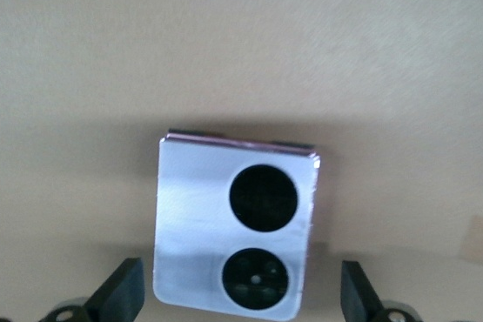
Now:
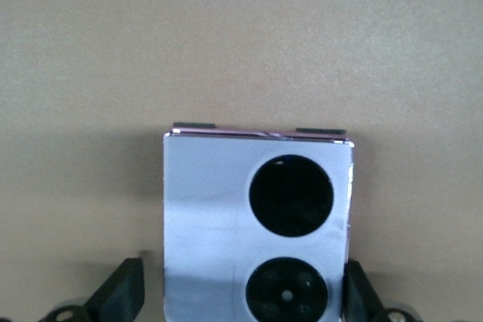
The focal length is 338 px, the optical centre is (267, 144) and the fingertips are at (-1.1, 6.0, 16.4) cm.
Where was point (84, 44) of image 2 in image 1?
[83, 43]
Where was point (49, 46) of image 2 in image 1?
[49, 43]
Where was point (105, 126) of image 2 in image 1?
[106, 116]
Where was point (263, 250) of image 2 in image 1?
[238, 241]
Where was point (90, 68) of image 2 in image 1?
[90, 66]
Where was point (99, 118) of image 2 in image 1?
[101, 109]
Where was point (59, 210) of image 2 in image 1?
[64, 190]
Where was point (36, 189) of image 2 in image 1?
[43, 171]
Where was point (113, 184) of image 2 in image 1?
[114, 165]
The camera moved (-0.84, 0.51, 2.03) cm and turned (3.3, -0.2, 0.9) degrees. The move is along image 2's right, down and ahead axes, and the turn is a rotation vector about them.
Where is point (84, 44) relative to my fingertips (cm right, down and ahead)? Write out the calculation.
Match in image 1: (83, 43)
Lens distortion: small
With the camera's turn undone = (83, 43) rotated by (-3.3, 0.2, -0.9) degrees = (86, 67)
Disparity in y = 67 - 44 = 23 px
Pixels from centre = 67 - 144 = -77 px
Depth = (focal length * move down - pixels from centre * move ahead) / disparity = (338 * 0.51 - (-77) * 2.03) / 23 = (172.38 - (-156.31)) / 23 = 328.69 / 23 = 14.3 cm
Right of the camera = (x - centre x) * depth / focal length = (84 - 267) * 14.3 / 338 = -7.7 cm
Down from the camera = (y - centre y) * depth / focal length = (44 - 144) * 14.3 / 338 = -4.2 cm
Offset = (right, down, depth) - fingertips = (-7.7, -4.2, 14.3) - (-1.1, 6.0, 16.4) = (-6.6, -10.2, -2.1) cm
Between the fingers? no
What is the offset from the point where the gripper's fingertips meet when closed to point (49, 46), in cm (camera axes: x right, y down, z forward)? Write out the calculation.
Match in image 1: (49, 43)
Lens distortion: small
With the camera's turn undone = (49, 43) rotated by (-3.3, 0.2, -0.9) degrees = (53, 67)
Disparity in y = 67 - 46 = 21 px
Pixels from centre = 67 - 144 = -77 px
Depth = (focal length * move down - pixels from centre * move ahead) / disparity = (338 * 0.51 - (-77) * 2.03) / 21 = (172.38 - (-156.31)) / 21 = 328.69 / 21 = 15.7 cm
Right of the camera ≈ -10.3 cm
Down from the camera ≈ -4.6 cm
Offset = (right, down, depth) - fingertips = (-10.3, -4.6, 15.7) - (-1.1, 6.0, 16.4) = (-9.2, -10.6, -0.7) cm
Between the fingers? no
